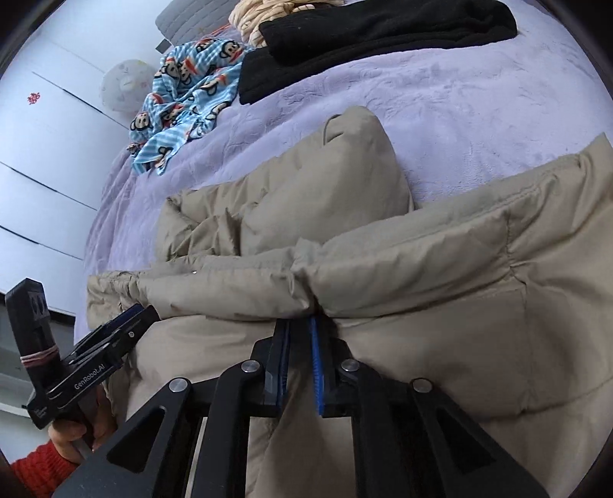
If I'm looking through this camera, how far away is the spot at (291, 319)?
4.3 in
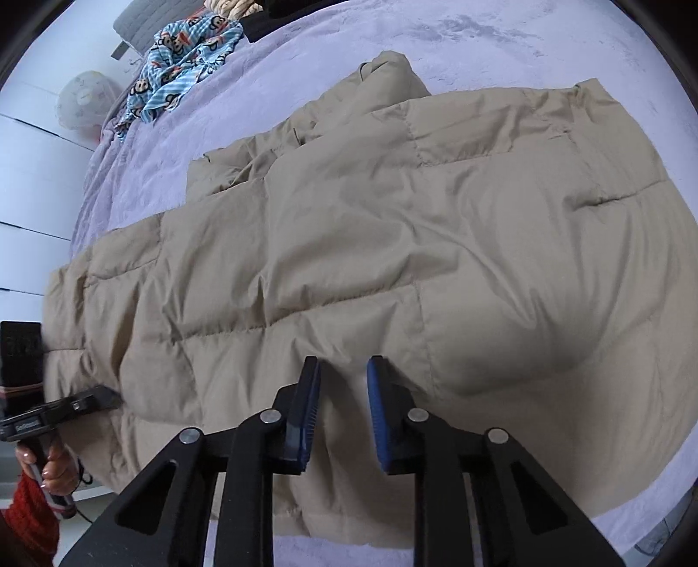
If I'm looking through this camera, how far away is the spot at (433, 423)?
3.1 in
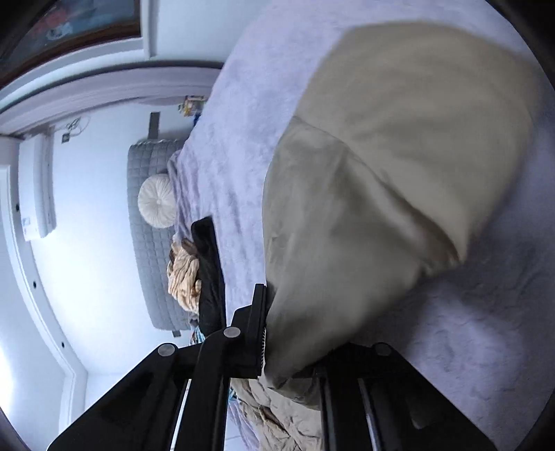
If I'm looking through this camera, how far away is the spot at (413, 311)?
3.8 in
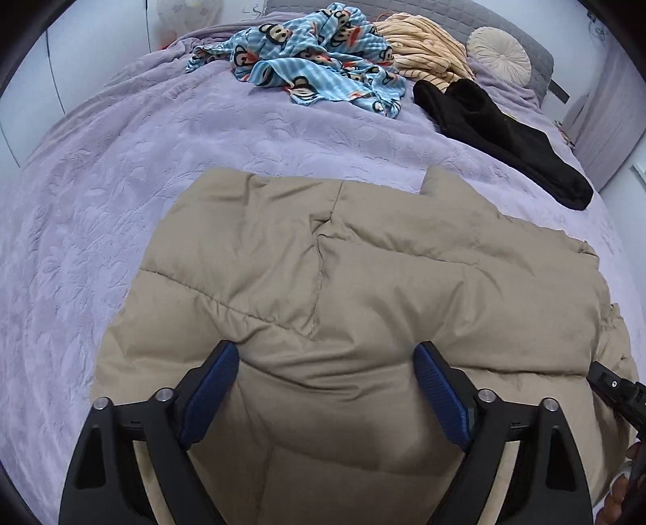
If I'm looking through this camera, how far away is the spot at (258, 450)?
3.3 in
